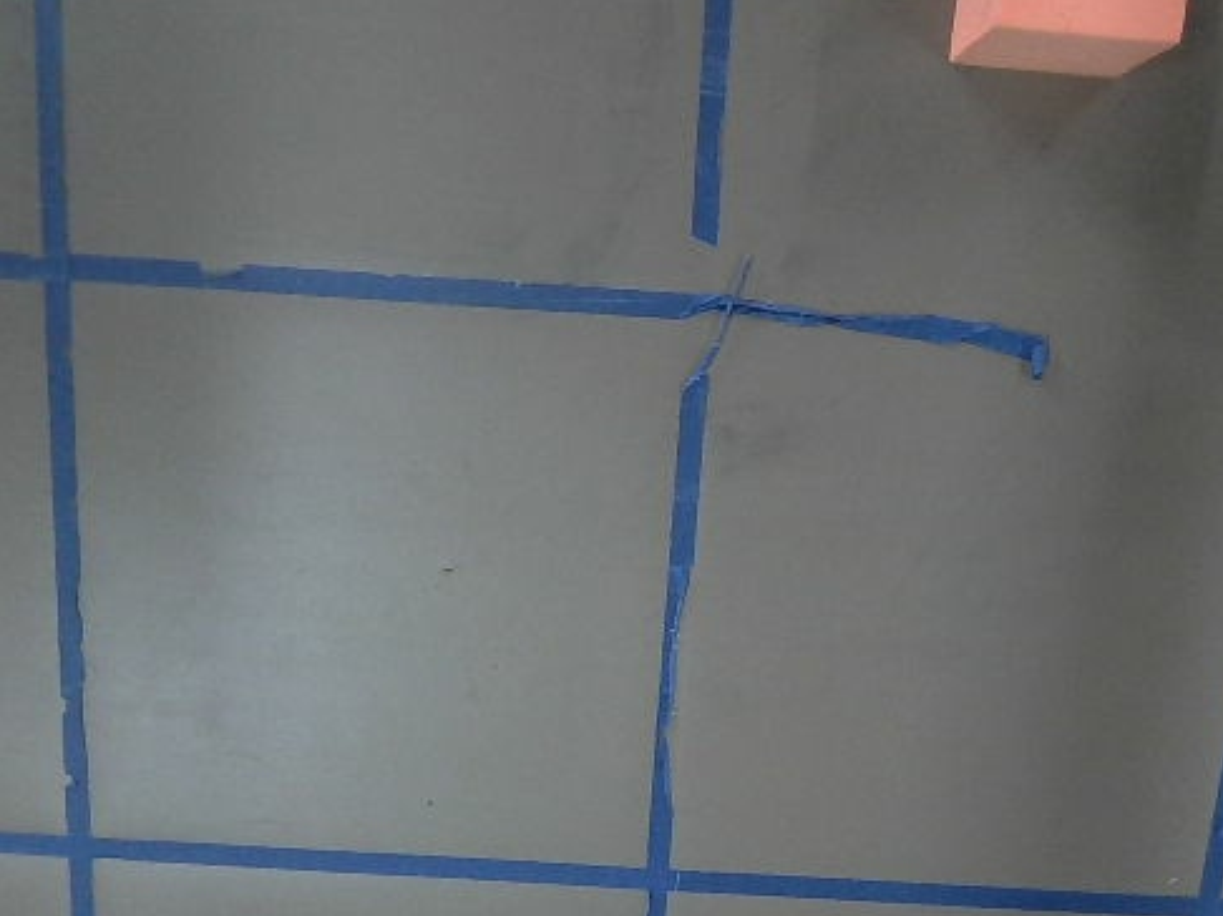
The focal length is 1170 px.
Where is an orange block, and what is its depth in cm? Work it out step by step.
Position in the image: (1090, 23)
Opposite edges: (954, 25), (1183, 25)
Apparent size = 1183 - 954 = 229 px
Actual size ~ 7.8 cm
Distance from the camera = focal length * actual size / apparent size = 1170 * 7.8 / 229 = 39.9 cm
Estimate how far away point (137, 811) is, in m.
0.497
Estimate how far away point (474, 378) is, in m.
0.456
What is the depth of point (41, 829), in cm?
49.8
